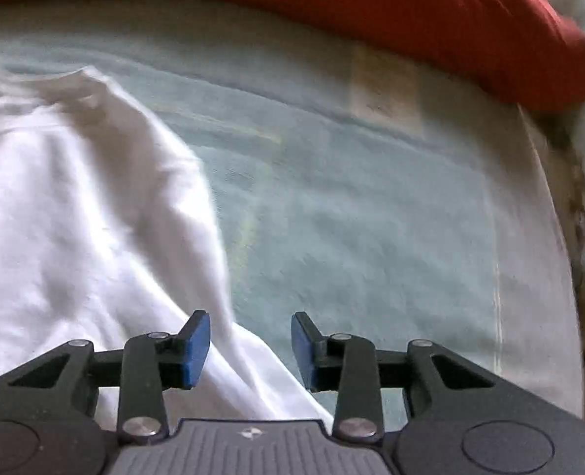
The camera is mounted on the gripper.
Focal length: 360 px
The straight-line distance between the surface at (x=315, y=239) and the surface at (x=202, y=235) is 6.7 cm.
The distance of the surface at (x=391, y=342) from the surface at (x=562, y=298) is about 19.4 cm.
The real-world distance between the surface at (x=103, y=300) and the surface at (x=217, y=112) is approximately 15.5 cm.
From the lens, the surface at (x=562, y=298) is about 25.5 cm away.
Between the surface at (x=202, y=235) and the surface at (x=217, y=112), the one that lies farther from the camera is the surface at (x=217, y=112).
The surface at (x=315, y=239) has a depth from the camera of 21.6 cm.
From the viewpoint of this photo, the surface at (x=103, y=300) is 16.6 cm away.
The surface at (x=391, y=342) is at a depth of 19.4 cm.
